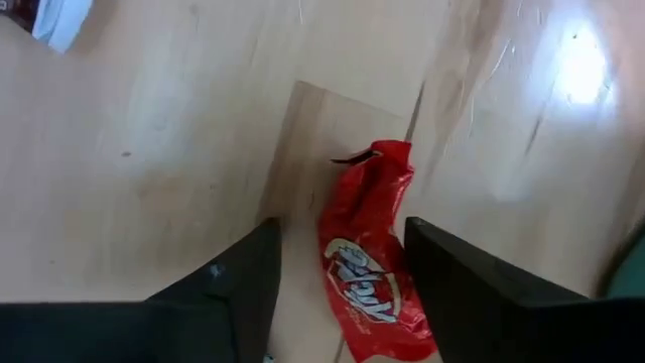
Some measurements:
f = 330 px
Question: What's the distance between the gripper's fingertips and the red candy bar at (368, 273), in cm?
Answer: 1.8 centimeters

